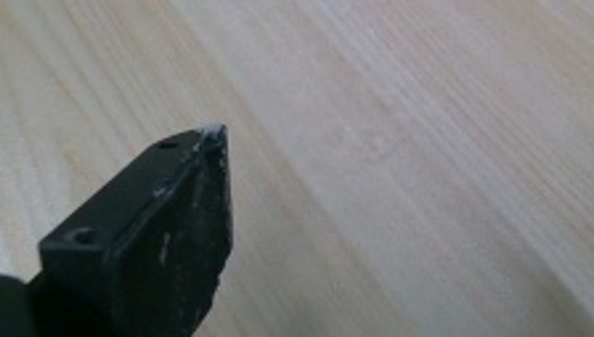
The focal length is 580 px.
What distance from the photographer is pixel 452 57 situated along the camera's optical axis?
14.7 cm

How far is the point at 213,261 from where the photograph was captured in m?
0.093

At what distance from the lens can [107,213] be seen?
0.073 metres

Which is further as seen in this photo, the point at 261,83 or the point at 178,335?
the point at 261,83

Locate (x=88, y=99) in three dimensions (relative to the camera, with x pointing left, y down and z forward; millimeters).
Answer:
(49, -17, 149)

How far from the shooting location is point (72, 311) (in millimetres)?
70

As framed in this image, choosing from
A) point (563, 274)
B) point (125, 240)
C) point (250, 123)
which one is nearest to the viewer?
point (125, 240)

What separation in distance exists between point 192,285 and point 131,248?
19mm

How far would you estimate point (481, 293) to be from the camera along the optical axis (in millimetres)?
121

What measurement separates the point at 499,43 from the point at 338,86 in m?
0.046

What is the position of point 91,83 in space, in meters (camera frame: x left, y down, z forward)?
(0.050, -0.021, 0.151)

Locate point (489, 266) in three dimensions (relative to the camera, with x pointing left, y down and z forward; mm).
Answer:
(-42, 21, 123)

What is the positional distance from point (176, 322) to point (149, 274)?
1.1 cm

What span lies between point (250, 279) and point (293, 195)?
0.067 feet

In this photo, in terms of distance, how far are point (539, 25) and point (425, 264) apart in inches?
3.00

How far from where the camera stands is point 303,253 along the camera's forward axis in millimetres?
128

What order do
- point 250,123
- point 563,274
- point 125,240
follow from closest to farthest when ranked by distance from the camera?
1. point 125,240
2. point 563,274
3. point 250,123

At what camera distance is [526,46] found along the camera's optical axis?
147mm

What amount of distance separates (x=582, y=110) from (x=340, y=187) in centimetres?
6.5

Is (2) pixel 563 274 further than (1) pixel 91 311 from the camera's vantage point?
Yes

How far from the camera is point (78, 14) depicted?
0.161 meters

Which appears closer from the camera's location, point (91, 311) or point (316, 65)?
point (91, 311)

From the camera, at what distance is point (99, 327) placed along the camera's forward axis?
0.070m
